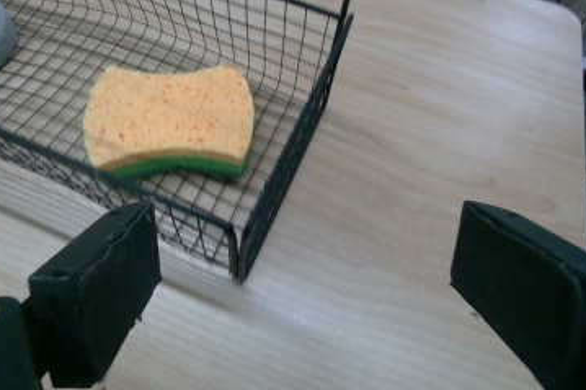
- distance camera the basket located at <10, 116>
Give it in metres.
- Approx. 0.24 metres
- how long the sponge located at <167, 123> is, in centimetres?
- Approx. 10 centimetres
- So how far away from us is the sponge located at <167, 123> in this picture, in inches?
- Approx. 8 inches
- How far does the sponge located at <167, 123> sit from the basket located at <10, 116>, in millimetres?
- Approx. 116 millimetres
